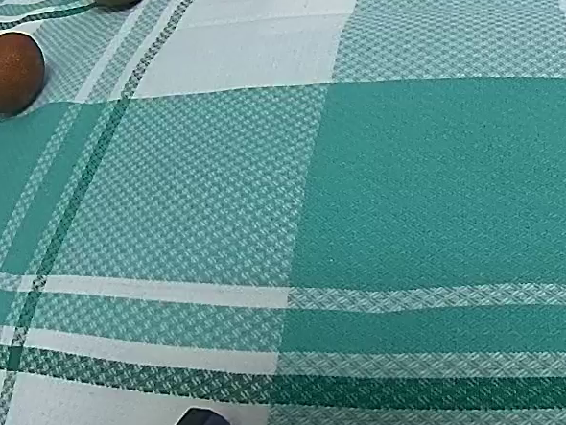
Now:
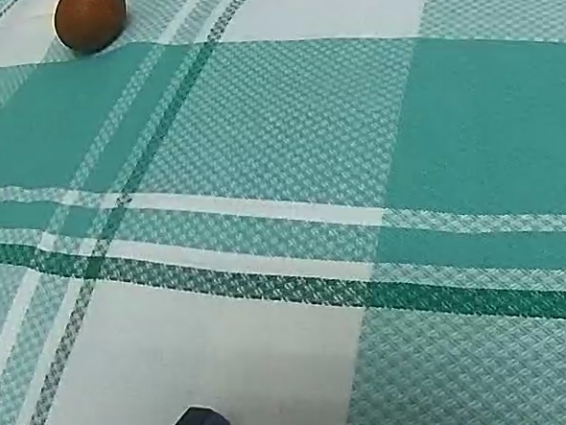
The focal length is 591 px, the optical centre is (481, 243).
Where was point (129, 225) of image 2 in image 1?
[44, 312]
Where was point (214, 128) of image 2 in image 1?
[123, 199]
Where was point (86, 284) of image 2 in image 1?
[9, 376]
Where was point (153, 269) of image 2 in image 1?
[67, 360]
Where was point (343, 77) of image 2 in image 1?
[252, 134]
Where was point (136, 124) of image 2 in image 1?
[51, 196]
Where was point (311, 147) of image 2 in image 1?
[216, 219]
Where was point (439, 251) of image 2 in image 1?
[346, 336]
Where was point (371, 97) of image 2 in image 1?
[279, 156]
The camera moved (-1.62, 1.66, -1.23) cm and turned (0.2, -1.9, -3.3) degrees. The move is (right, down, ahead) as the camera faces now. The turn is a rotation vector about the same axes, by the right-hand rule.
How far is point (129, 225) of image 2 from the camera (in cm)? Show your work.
Same point in image 1: (44, 312)
Lens distortion: too large to triangulate
Depth ≈ 13.9 cm
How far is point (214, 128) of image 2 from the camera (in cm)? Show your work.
Same point in image 1: (123, 199)
Lens distortion: too large to triangulate
Depth ≈ 16.1 cm
